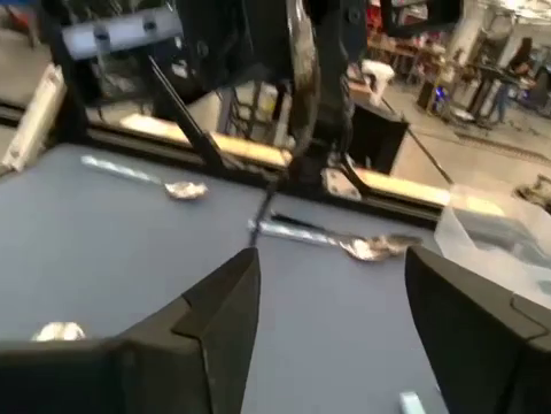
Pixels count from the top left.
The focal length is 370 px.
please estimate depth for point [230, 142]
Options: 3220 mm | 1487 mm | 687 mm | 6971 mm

687 mm

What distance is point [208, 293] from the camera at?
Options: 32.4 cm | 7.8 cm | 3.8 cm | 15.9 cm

7.8 cm

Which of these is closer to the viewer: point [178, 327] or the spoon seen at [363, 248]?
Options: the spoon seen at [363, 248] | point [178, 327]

point [178, 327]

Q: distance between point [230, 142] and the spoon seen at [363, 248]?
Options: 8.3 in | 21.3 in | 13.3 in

13.3 in

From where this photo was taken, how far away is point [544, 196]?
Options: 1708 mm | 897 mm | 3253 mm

3253 mm

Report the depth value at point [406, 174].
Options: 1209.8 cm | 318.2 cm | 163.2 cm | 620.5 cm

318.2 cm

